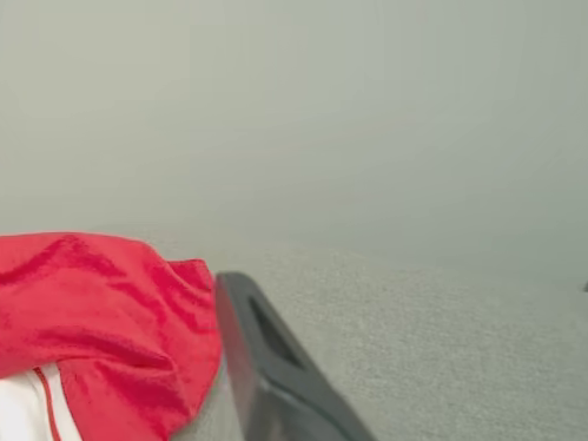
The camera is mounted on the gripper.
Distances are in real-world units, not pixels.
1. What is the direct line distance between the point at column 493, row 425 and the point at column 311, row 421? No need to be exact. Tell me briefly.
About 0.28 meters apart.
2. Note to self: check how much farther the point at column 493, row 425 is from the camera than the point at column 311, row 421. No need to be exact. Tell me briefly.
Something like 0.25 meters.
3. Checking: how far is the point at column 489, row 104 from my camera right now? No need to be exact. Tell me briefly.
Close to 0.76 meters.
4. Say the depth of the point at column 156, row 173. No need to be exact. Tell me briefly.
0.84 meters or so.
5. What depth would a depth sensor at the camera report for the point at column 468, row 11? No need to be exact. Tell me briefly.
Maybe 0.72 meters.
